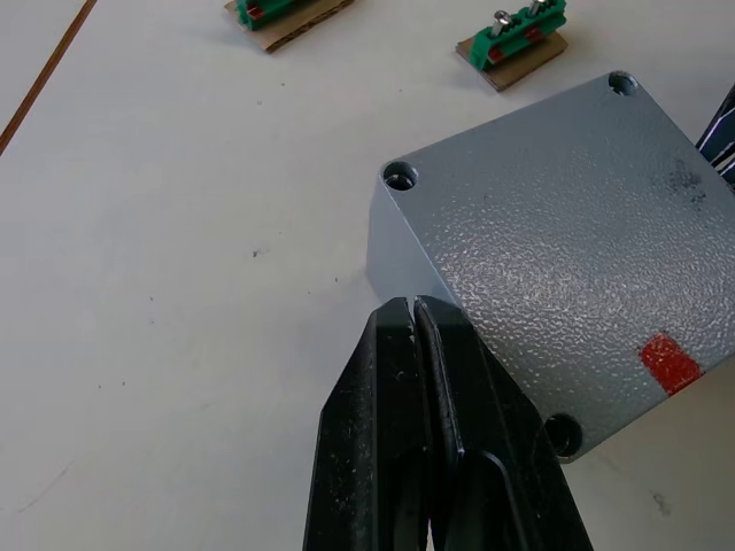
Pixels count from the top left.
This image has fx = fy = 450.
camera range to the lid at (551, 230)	9.8 centimeters
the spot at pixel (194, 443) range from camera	12.4 centimeters
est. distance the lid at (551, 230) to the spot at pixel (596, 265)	1.2 centimeters
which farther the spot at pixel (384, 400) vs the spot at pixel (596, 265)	The spot at pixel (596, 265)
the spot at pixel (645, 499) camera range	12.4 centimeters
